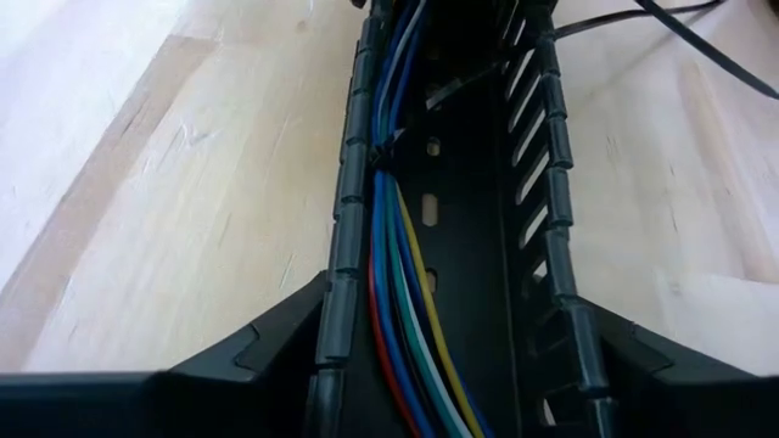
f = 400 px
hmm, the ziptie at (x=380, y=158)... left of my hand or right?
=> left
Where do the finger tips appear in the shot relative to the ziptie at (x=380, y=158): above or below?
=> below
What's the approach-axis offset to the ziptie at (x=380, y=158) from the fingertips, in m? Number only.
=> 0.012
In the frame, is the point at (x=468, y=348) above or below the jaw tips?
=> below
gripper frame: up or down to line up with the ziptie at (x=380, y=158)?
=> up
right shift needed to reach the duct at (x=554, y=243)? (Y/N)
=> Y
